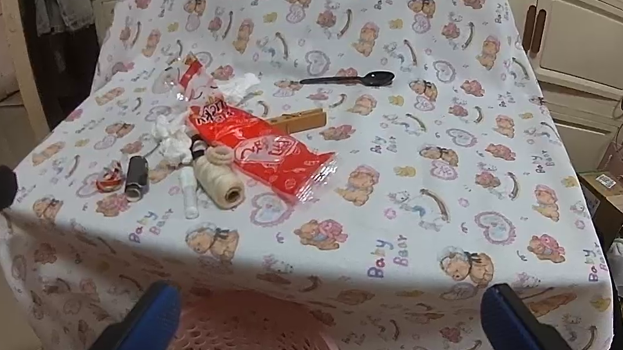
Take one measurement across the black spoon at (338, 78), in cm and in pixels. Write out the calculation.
True span ≈ 10.9 cm
Endpoints: (305, 78), (393, 78)
Apparent span = 393 - 305 = 88 px
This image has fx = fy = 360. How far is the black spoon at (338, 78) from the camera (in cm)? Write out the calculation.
Depth = focal length * true span / apparent span = 360 * 10.9 / 88 = 44.6 cm
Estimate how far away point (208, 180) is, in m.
0.249
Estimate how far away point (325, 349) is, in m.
0.382
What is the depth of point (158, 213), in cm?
24.0
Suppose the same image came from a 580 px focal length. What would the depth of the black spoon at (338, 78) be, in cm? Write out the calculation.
Depth = focal length * true span / apparent span = 580 * 10.9 / 88 = 71.8 cm
